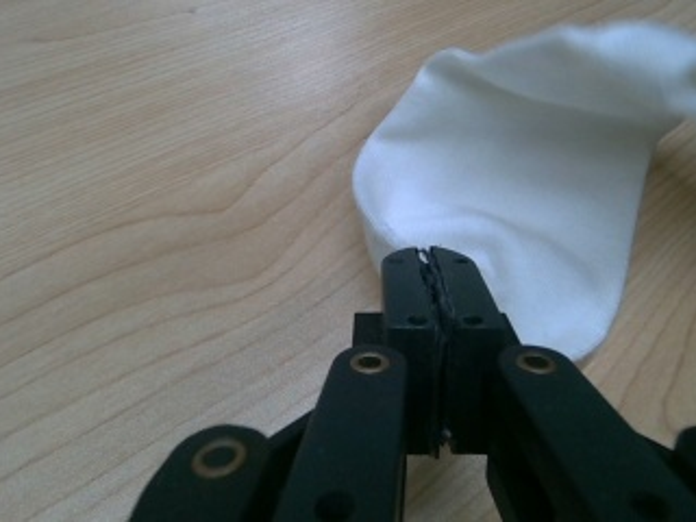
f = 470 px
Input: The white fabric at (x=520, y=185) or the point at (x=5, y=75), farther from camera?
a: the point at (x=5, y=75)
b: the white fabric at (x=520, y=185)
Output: a
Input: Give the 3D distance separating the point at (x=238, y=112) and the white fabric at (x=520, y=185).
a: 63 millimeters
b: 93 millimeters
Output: b
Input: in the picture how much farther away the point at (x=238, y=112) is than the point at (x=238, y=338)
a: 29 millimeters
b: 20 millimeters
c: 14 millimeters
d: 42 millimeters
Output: d
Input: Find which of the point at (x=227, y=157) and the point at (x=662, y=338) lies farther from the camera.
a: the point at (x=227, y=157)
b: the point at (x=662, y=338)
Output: a
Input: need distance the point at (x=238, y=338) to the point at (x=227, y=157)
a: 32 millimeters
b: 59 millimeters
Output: b
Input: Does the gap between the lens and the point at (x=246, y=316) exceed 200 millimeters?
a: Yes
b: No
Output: b
